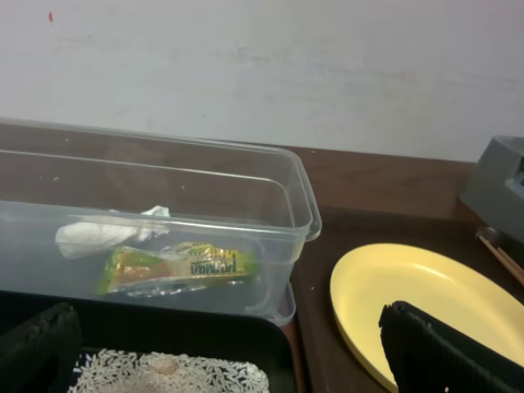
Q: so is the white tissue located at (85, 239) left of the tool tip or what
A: Yes.
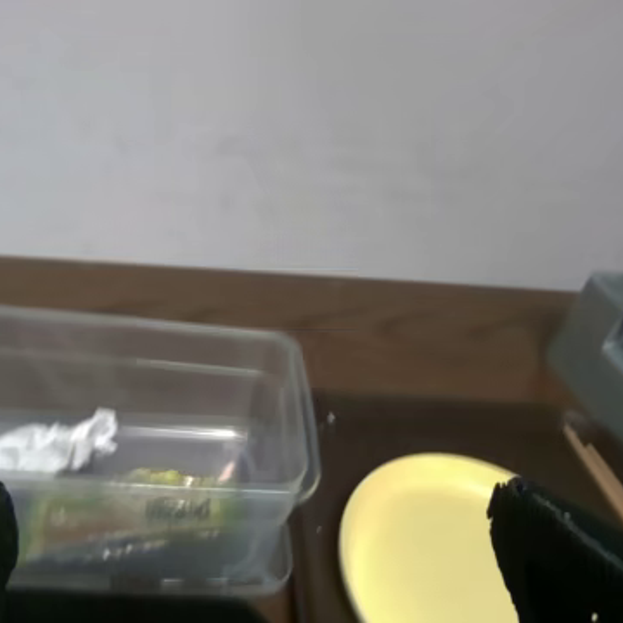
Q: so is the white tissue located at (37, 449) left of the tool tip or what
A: Yes.
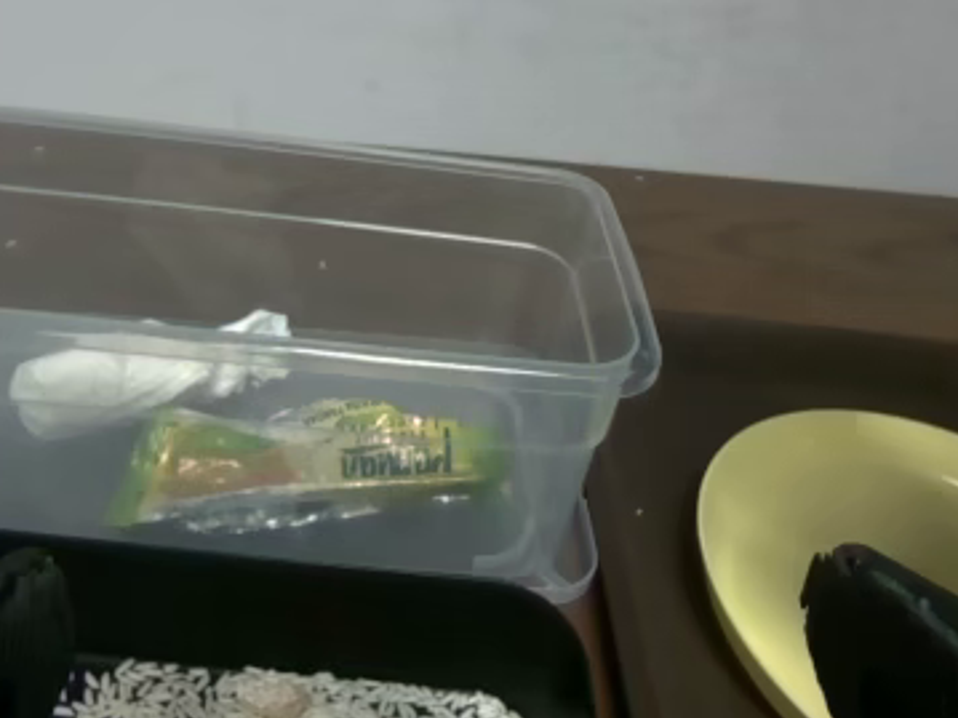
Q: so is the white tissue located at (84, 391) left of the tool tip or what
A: Yes.
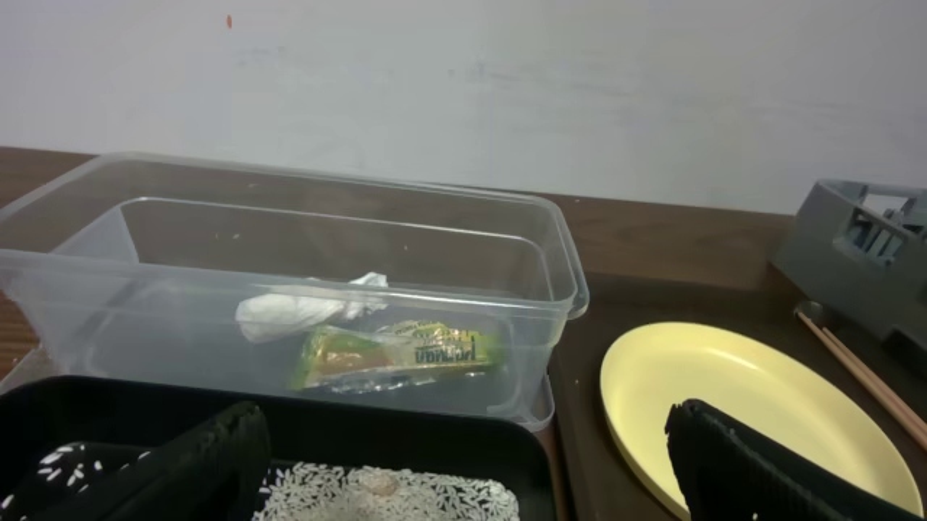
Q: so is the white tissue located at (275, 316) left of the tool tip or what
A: Yes.
